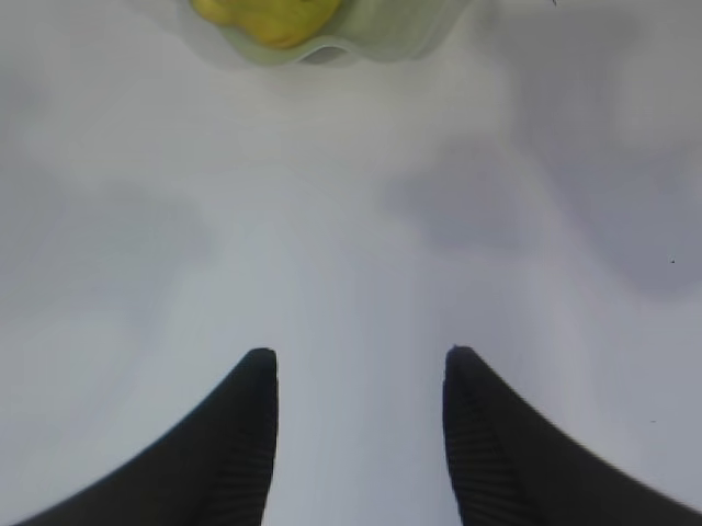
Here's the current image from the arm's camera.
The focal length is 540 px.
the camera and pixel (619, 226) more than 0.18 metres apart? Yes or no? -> Yes
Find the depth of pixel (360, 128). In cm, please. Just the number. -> 33.2
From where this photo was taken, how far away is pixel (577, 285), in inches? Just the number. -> 12.7
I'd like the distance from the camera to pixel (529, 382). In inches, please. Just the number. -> 12.4
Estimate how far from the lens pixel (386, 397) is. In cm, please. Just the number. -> 31.0
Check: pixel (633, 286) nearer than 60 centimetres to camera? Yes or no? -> Yes
